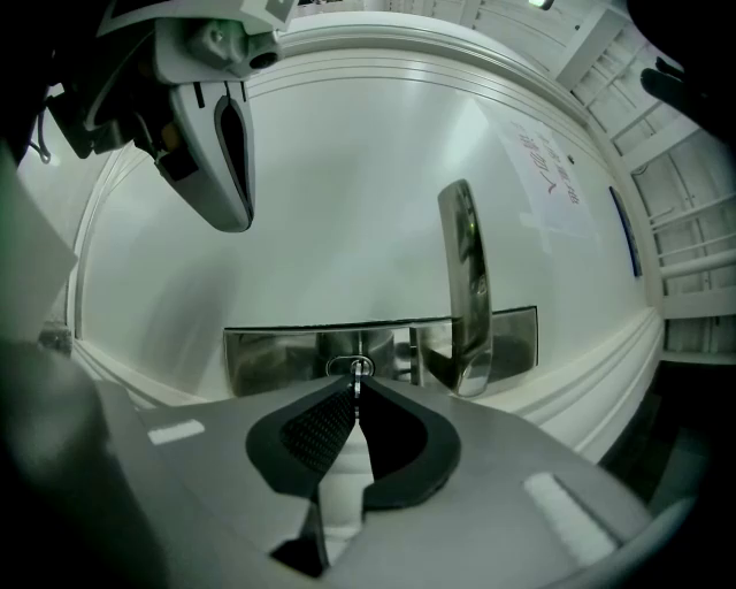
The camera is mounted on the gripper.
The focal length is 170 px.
(1) What depth would a depth sensor at the camera report for the spot at pixel (503, 333), in metres?
Solution: 0.142 meters
(2) What is the distance between the camera and the spot at pixel (390, 375), in metres?
Solution: 0.130 meters
(3) Can you tell how far the spot at pixel (405, 239) is from the camera, in metres?
Solution: 0.159 meters
(4) Find the distance between the spot at pixel (209, 277) and the camera. I need it in metres.
Solution: 0.151 meters
(5) distance from the spot at pixel (405, 239) to the spot at pixel (209, 277), in metres?
Solution: 0.210 meters
(6) Let me know the depth of the spot at pixel (422, 270). I need it in metres.
Solution: 0.156 meters
(7) Depth to the spot at pixel (376, 226), please. I need it in metres.
Solution: 0.161 meters
